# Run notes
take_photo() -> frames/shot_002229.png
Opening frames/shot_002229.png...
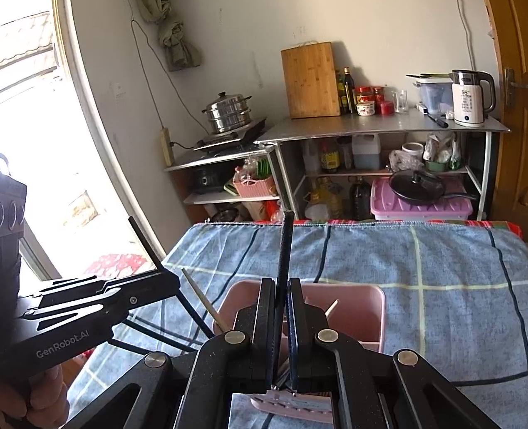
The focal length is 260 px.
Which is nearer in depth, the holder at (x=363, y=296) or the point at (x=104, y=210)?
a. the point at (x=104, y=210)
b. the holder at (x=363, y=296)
b
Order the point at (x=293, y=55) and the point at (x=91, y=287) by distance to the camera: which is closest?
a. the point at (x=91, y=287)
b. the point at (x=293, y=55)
a
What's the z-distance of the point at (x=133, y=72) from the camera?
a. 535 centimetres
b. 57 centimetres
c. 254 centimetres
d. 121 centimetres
d
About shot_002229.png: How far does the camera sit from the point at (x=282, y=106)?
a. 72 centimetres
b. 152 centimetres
b
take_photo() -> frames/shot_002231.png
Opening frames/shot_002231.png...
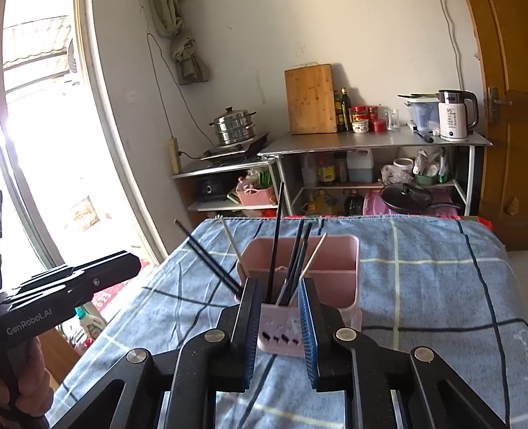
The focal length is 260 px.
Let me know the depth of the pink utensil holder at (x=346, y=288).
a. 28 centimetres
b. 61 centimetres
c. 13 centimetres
a
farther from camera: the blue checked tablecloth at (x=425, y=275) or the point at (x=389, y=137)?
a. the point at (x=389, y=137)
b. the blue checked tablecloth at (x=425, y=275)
a
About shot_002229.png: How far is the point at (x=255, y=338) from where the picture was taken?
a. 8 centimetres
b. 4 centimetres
a
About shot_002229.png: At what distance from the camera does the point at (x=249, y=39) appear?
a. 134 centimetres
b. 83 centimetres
a
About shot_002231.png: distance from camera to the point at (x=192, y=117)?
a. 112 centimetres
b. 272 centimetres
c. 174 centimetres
c
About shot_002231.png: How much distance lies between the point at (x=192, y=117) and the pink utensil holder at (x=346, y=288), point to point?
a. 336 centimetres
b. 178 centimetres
b
